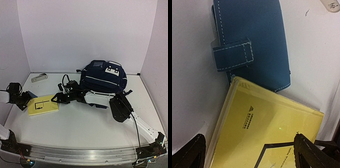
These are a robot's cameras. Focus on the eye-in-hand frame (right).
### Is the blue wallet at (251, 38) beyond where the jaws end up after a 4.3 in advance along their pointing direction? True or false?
False

